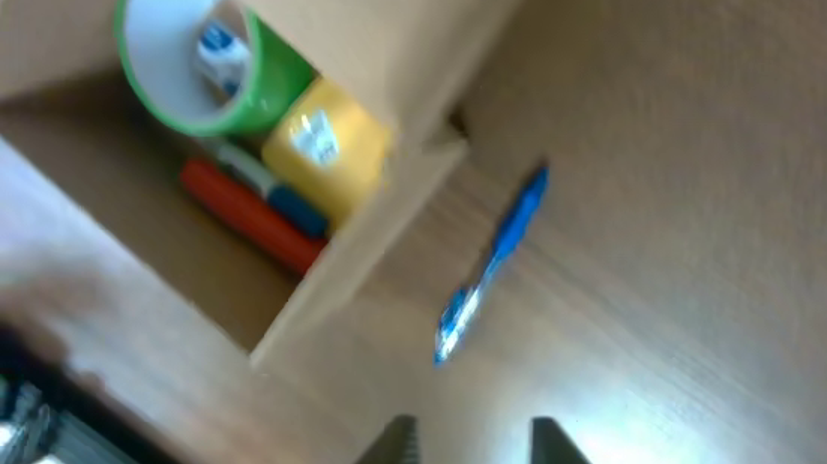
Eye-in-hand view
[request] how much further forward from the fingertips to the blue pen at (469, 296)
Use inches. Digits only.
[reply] 7.6
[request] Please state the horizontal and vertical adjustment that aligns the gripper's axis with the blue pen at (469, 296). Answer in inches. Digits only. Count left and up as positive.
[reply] (0.2, -3.0)
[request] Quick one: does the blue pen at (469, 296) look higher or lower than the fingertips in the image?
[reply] higher
